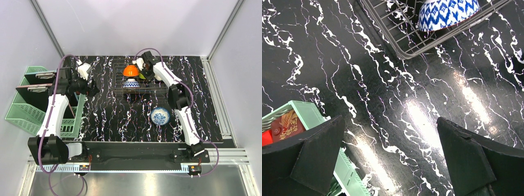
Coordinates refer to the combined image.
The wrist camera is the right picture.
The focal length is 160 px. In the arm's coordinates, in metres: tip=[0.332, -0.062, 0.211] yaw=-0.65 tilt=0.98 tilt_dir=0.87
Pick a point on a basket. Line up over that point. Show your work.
Basket: at (307, 114)
Where the gripper would land: (383, 118)
Gap right in the picture ≈ -0.133 m
Gap up in the picture ≈ 0.005 m
Picture right, in the arm's axes = (cos(yaw), sin(yaw)) = (cos(-0.65), sin(-0.65)) = (0.796, -0.605)
Picture up, in the arm's axes = (-sin(yaw), cos(yaw)) = (0.605, 0.796)
Move = gap right * picture right + gap up * picture up = -0.133 * (0.796, -0.605) + 0.005 * (0.605, 0.796) = (-0.103, 0.084) m
New position = tip + move = (0.332, -0.062) + (-0.103, 0.084) = (0.229, 0.022) m
Length of the move = sqrt((-0.103)^2 + 0.084^2) = 0.133 m
Lined up to begin with (within 0.02 m)? 0.133 >= 0.02, so no
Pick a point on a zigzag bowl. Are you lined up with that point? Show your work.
Zigzag bowl: at (448, 14)
Where the gripper would land: (383, 118)
Gap right in the picture ≈ 0.101 m
Gap up in the picture ≈ 0.178 m
Picture right, in the arm's axes = (cos(yaw), sin(yaw)) = (cos(-0.65), sin(-0.65)) = (0.796, -0.605)
Picture up, in the arm's axes = (-sin(yaw), cos(yaw)) = (0.605, 0.796)
Move = gap right * picture right + gap up * picture up = 0.101 * (0.796, -0.605) + 0.178 * (0.605, 0.796) = (0.188, 0.081) m
New position = tip + move = (0.332, -0.062) + (0.188, 0.081) = (0.520, 0.019) m
Length of the move = sqrt(0.188^2 + 0.081^2) = 0.205 m
Lined up (within 0.02 m)? 0.205 >= 0.02, so no
